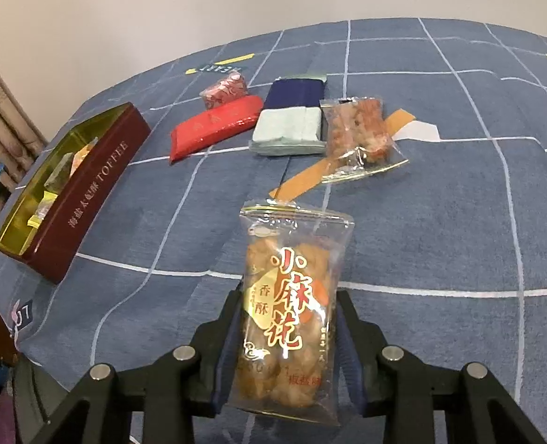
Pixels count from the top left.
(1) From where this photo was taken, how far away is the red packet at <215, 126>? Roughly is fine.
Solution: It's roughly 27 cm from the lens.
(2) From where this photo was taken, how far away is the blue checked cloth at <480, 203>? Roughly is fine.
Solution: It's roughly 14 cm from the lens.
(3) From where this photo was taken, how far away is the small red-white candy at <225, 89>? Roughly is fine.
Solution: It's roughly 29 cm from the lens.
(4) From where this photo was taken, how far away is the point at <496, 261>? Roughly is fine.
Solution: It's roughly 12 cm from the lens.
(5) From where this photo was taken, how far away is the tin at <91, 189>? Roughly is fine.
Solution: It's roughly 26 cm from the lens.
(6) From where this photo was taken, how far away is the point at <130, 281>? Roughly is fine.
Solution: It's roughly 20 cm from the lens.
